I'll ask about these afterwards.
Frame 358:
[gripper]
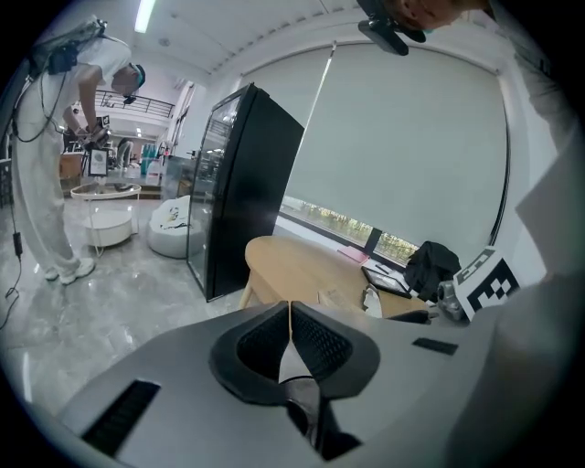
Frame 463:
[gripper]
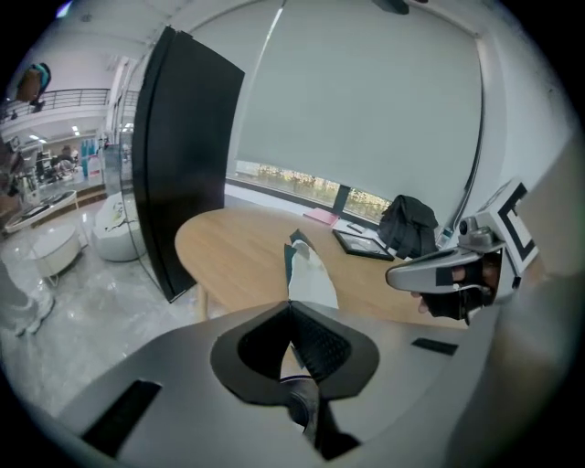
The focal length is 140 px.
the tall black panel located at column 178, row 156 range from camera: 34.7 cm
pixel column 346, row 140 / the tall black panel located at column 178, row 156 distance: 86.3 cm
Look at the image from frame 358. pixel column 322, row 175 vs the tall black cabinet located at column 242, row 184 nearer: The tall black cabinet located at column 242, row 184
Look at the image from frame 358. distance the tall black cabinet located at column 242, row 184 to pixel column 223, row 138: 20.1 cm
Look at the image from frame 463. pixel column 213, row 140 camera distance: 43.7 cm
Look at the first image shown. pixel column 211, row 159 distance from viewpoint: 50.9 cm
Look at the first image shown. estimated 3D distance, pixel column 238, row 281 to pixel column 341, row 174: 103.7 cm
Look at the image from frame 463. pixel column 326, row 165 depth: 80.0 cm
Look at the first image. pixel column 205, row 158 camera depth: 55.9 cm
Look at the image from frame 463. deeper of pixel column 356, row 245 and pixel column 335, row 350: Pixel column 356, row 245
